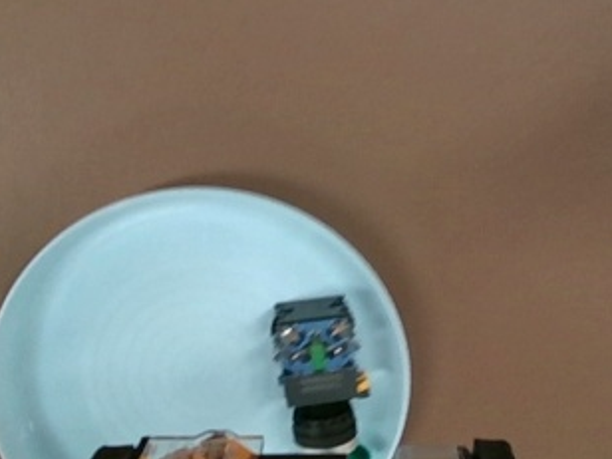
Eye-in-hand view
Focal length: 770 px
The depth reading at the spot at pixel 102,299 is 0.35 m.
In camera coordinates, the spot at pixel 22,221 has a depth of 0.35 m.
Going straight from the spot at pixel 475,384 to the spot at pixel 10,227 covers 0.23 m.
